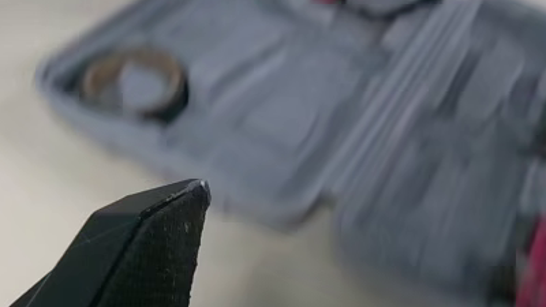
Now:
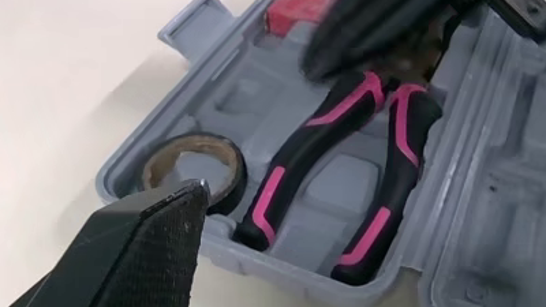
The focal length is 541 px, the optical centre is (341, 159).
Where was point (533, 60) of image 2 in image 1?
[480, 39]
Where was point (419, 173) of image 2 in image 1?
[351, 119]
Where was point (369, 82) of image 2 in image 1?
moved
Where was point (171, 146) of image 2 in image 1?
[118, 57]
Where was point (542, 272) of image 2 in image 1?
[453, 223]
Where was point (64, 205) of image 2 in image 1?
[0, 97]
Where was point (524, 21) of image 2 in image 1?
moved
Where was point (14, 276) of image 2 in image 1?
out of view
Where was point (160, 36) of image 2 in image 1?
out of view
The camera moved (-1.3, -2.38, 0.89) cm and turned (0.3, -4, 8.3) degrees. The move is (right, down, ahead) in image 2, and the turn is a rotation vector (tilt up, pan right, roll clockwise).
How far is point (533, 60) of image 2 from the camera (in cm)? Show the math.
Match in image 1: (480, 39)
Lens distortion: small
With the camera's turn undone = (480, 39) rotated by (-0.3, 4, -8.3) degrees = (502, 18)
Shift in y = 18 - 60 = -42 px
Pixels from centre = 18 - 159 = -141 px
Depth = (focal length * move down - pixels from centre * move ahead) / shift = (541 * (-2.38) - (-141) * 0.89) / (-42) = (-1287.58 - (-125.49)) / (-42) = -1162.09 / (-42) = 27.7 cm
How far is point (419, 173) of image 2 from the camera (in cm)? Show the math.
Match in image 1: (351, 119)
Lens distortion: small
With the camera's turn undone = (351, 119) rotated by (-0.3, 4, -8.3) degrees = (383, 118)
Shift in y = 118 - 173 = -55 px
Pixels from centre = 118 - 159 = -41 px
Depth = (focal length * move down - pixels from centre * move ahead) / shift = (541 * (-2.38) - (-41) * 0.89) / (-55) = (-1287.58 - (-36.49)) / (-55) = -1251.09 / (-55) = 22.7 cm
